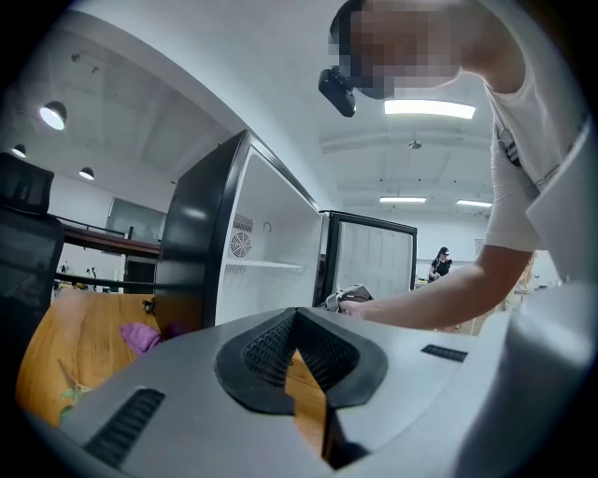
Checking the point at [369, 162] against the point at [252, 240], the farther from the camera turns out to be the point at [369, 162].
Comparing the point at [227, 265] and the point at [240, 150], the more distant object is the point at [227, 265].
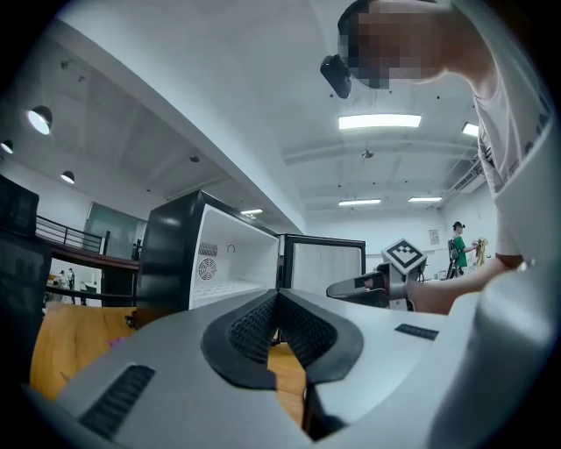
Checking the point at [253, 343] against the point at [370, 181], the farther from the camera turns out to be the point at [370, 181].
Comparing the point at [397, 222] and the point at [325, 170], the more distant object is the point at [397, 222].
